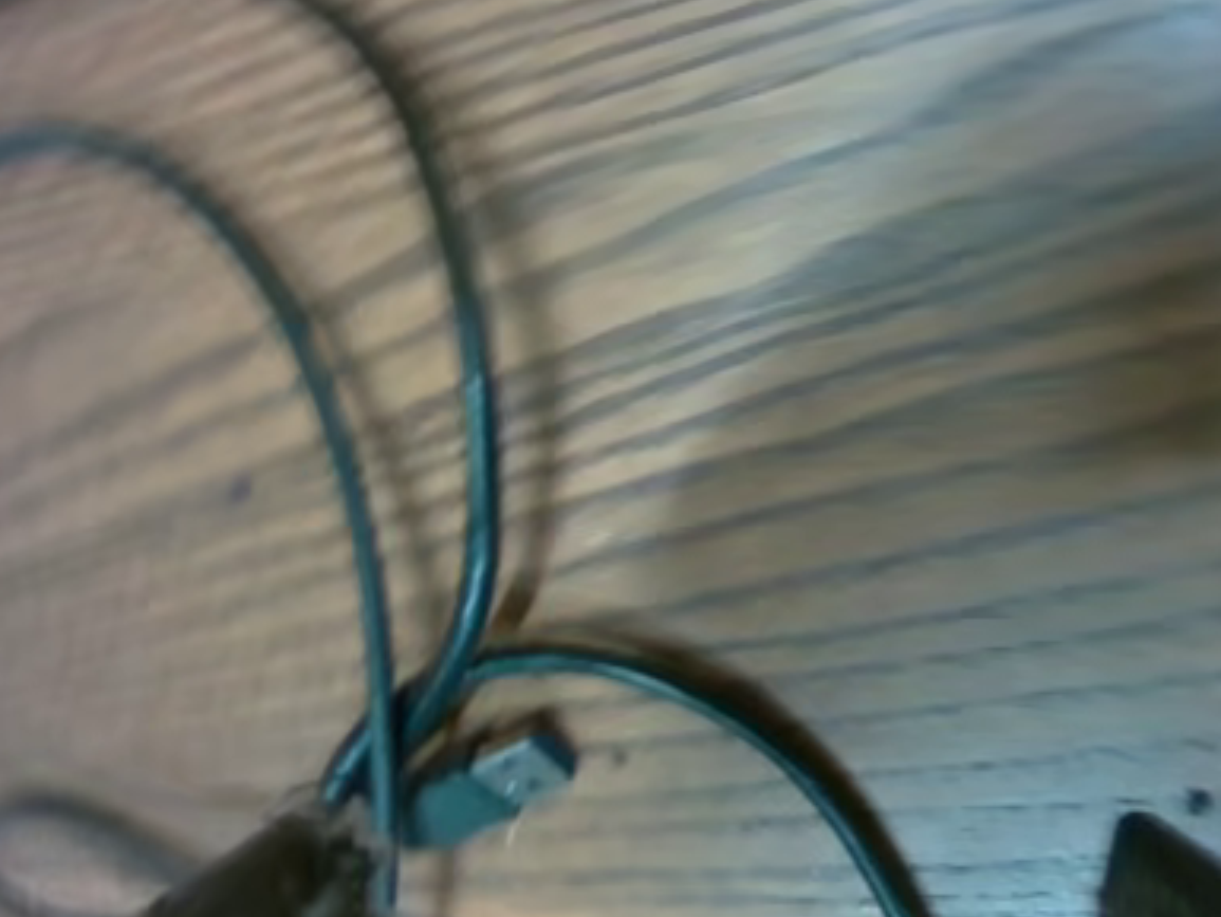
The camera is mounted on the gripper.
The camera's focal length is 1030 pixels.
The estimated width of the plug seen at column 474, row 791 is 1.4 centimeters.
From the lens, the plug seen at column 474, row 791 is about 17.8 centimeters away.
